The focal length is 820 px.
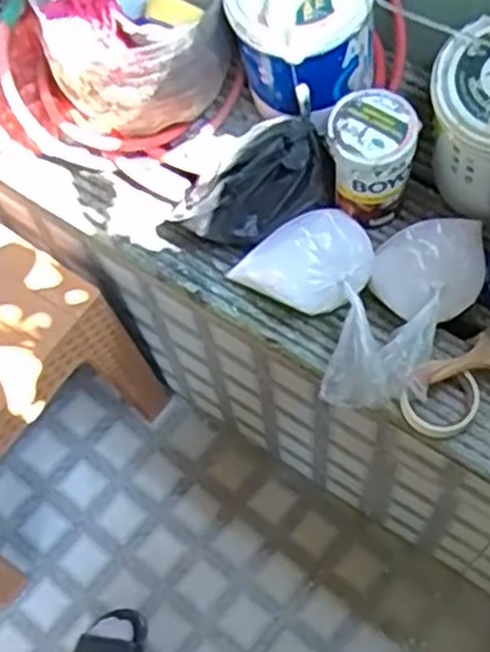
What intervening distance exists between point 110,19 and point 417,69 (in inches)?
16.53

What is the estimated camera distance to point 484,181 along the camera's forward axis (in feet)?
3.303

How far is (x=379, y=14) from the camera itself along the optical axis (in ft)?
3.603

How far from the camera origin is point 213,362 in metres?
1.307

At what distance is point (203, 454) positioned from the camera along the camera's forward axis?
5.204ft

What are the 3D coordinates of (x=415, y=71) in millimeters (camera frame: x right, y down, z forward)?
(242, -355, 1175)

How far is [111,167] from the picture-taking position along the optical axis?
118.5cm

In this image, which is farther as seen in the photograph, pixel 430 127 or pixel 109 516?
pixel 109 516

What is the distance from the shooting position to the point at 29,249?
126.2 centimetres

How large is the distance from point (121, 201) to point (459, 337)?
1.647 feet

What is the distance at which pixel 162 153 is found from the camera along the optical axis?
3.973 feet

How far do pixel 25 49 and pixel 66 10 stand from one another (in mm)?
145

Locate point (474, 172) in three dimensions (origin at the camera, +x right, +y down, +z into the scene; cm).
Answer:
(28.3, -18.7, 101.1)

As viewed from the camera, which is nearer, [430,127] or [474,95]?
[474,95]

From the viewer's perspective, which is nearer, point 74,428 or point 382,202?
point 382,202

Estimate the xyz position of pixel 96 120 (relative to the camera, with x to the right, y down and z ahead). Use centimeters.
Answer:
(-19.9, -27.5, 115.3)

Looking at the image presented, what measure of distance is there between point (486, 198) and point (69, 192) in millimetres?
571

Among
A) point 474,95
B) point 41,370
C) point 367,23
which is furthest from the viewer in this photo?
point 41,370

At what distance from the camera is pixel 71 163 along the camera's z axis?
1207mm

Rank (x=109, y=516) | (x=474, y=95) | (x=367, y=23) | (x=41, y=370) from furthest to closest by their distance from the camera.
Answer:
(x=109, y=516), (x=41, y=370), (x=367, y=23), (x=474, y=95)

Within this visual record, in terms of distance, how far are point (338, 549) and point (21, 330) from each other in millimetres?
697

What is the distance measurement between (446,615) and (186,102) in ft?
3.156

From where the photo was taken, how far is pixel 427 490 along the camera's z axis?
1150mm
